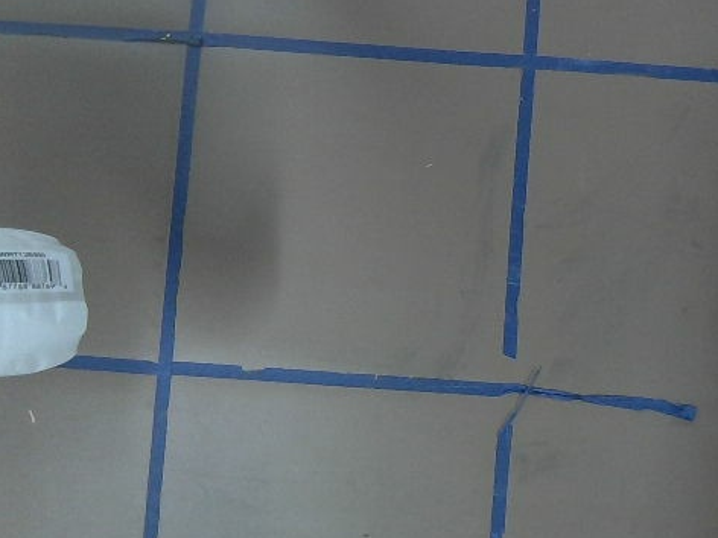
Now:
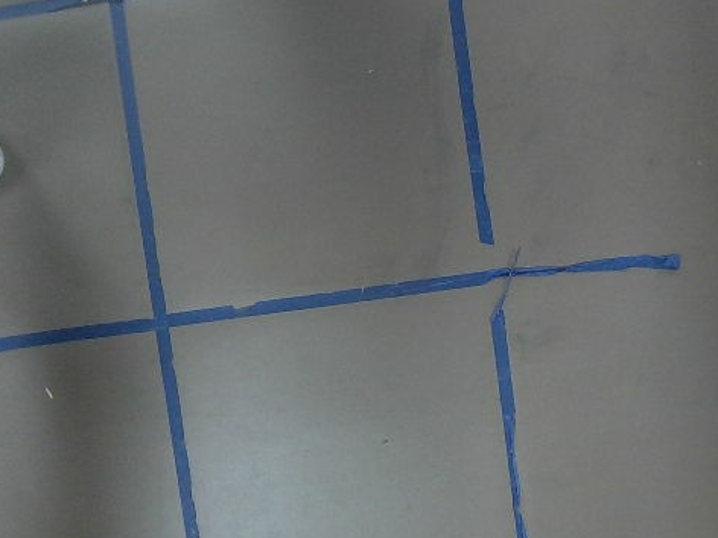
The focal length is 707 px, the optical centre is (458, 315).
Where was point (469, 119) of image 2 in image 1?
[516, 231]
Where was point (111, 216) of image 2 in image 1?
[139, 252]
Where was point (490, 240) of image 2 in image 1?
[513, 354]
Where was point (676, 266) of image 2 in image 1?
[691, 417]
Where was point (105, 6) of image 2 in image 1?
[182, 48]
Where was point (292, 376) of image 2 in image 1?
[286, 450]
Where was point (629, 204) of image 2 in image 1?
[656, 346]
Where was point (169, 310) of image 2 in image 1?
[176, 358]
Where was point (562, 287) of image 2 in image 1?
[574, 415]
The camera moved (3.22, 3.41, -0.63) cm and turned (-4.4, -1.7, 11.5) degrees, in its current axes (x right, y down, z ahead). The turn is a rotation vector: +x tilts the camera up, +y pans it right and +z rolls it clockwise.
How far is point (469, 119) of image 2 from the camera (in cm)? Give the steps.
Match in image 1: (516, 231)
Lens distortion: small
Corrected for the turn = (516, 231) rotated by (4.4, 1.7, -11.5) degrees = (514, 163)
Disparity in x = 514 - 469 = 45 px
Pixels from centre = 514 - 458 = 56 px
Depth = (focal length * move right - pixels from centre * move ahead) / disparity = (707 * 3.22 - 56 * (-0.63)) / 45 = (2276.54 - (-35.28)) / 45 = 2311.82 / 45 = 51.4 cm
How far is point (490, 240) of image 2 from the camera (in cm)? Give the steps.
Match in image 1: (513, 354)
Lens distortion: small
Corrected for the turn = (513, 354) rotated by (4.4, 1.7, -11.5) degrees = (535, 286)
Disparity in y = 286 - 240 = 46 px
Pixels from centre = 286 - 315 = -29 px
Depth = (focal length * move down - pixels from centre * move ahead) / disparity = (707 * 3.41 - (-29) * (-0.63)) / 46 = (2410.87 - 18.27) / 46 = 2392.6 / 46 = 52.0 cm
